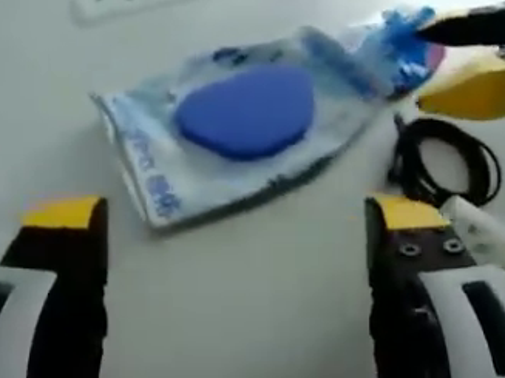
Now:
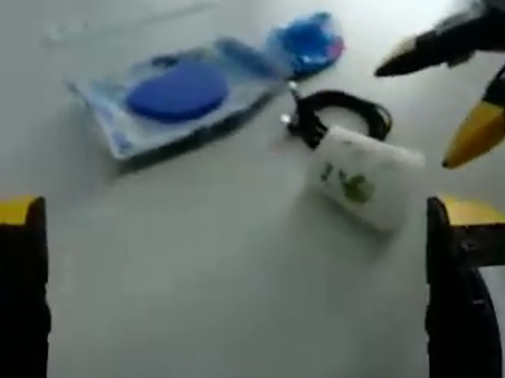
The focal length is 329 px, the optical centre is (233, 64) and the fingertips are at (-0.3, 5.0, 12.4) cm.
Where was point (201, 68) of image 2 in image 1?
[281, 71]
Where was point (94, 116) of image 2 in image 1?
[125, 148]
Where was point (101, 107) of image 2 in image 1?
[135, 133]
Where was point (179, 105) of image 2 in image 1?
[251, 132]
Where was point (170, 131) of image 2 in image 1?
[234, 179]
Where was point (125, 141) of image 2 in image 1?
[168, 193]
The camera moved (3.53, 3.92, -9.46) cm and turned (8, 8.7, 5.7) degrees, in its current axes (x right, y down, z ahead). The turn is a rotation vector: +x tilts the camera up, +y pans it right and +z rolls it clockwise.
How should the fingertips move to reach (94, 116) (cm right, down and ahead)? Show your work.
In image 1: (125, 148)
Lens distortion: noticeable, but triangulation still works here
With the camera's turn undone = (125, 148) rotated by (-8, -8.7, -5.7) degrees = (72, 221)
Parallax in y = 221 - 116 = 105 px
Pixels from centre = 221 - 64 = 157 px
Depth = (focal length · move down - pixels from centre · move ahead) / parallax = (329 · 3.92 - 157 · (-9.46)) / 105 = (1289.68 - (-1485.22)) / 105 = 2774.9 / 105 = 26.4 cm
Right of the camera ≈ -12.1 cm
Down from the camera ≈ 4.6 cm
Offset = (right, down, depth) - fingertips = (-12.1, 4.6, 26.4) - (-0.3, 5.0, 12.4) = (-11.8, -0.4, 14.0) cm
Would the fingertips close on that exact spot? no
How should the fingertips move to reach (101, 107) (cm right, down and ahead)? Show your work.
In image 1: (135, 133)
Lens distortion: small
With the camera's turn undone = (135, 133) rotated by (-8, -8.7, -5.7) degrees = (83, 202)
Parallax in y = 202 - 107 = 95 px
Pixels from centre = 202 - 64 = 138 px
Depth = (focal length · move down - pixels from centre · move ahead) / parallax = (329 · 3.92 - 138 · (-9.46)) / 95 = (1289.68 - (-1305.48)) / 95 = 2595.16 / 95 = 27.3 cm
Right of the camera ≈ -11.8 cm
Down from the camera ≈ 3.8 cm
Offset = (right, down, depth) - fingertips = (-11.8, 3.8, 27.3) - (-0.3, 5.0, 12.4) = (-11.5, -1.2, 14.9) cm
Would the fingertips close on that exact spot? no
